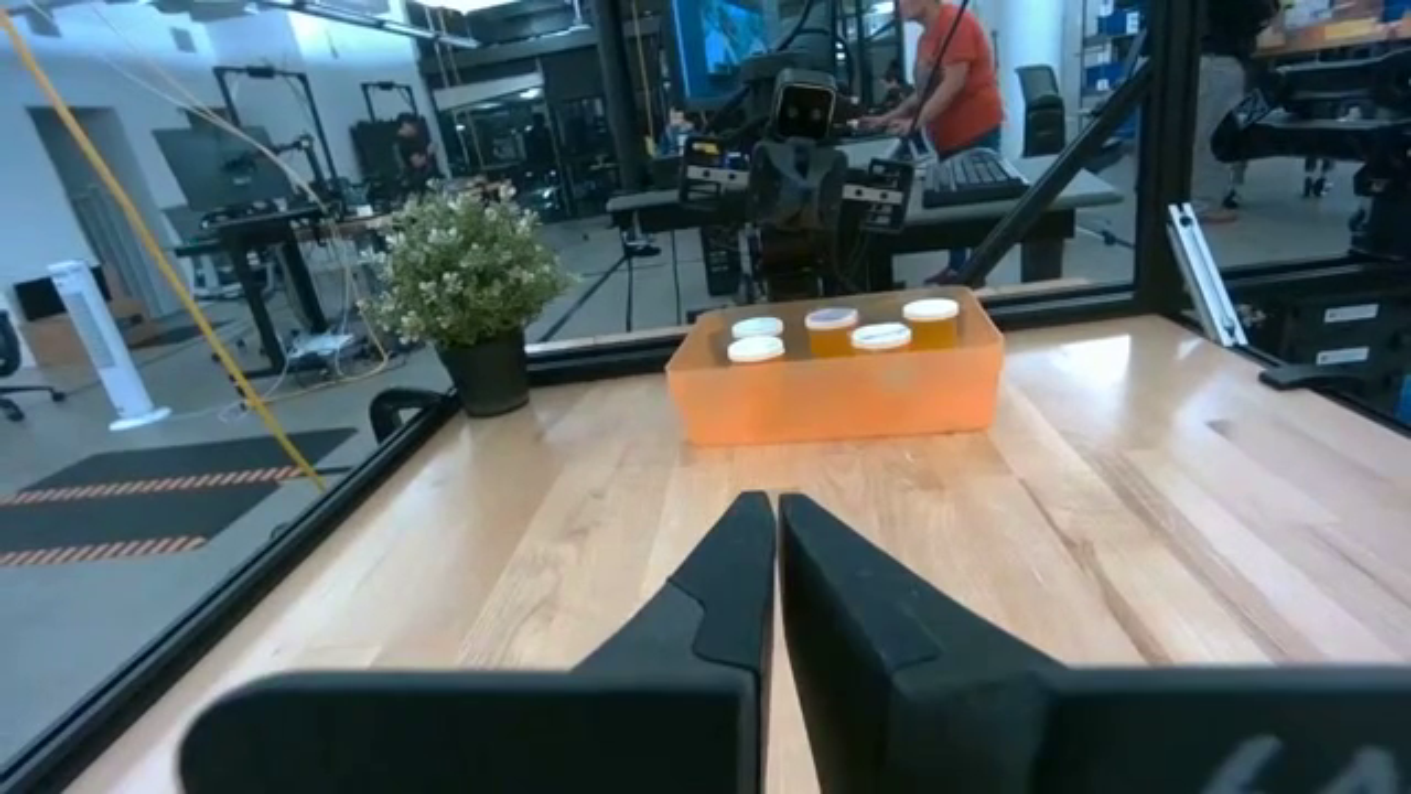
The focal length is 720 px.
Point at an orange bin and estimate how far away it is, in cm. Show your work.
Position in the image: (801, 398)
Opposite edges: (669, 378), (1001, 356)
Size in pixels = sqrt((1001 - 669)^2 + (378 - 356)^2) = 333 px
Physical size: about 24.0 cm
Depth = focal length * physical size / size in pixels = 720 * 24.0 / 333 = 51.9 cm
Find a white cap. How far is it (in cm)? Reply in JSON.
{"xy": [757, 349], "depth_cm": 56.8}
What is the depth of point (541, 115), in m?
4.309
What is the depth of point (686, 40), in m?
1.218
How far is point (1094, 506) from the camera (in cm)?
41.4
